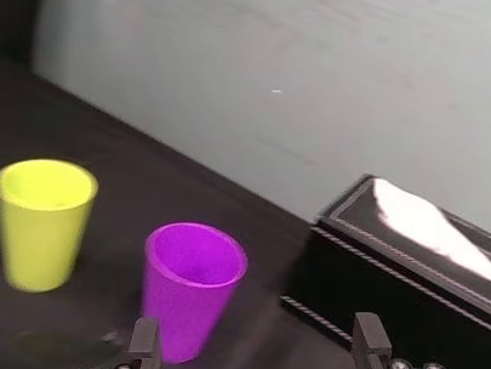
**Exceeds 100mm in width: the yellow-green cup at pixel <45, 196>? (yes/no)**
No

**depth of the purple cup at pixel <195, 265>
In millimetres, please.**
347mm

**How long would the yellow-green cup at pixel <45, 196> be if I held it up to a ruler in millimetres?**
95mm

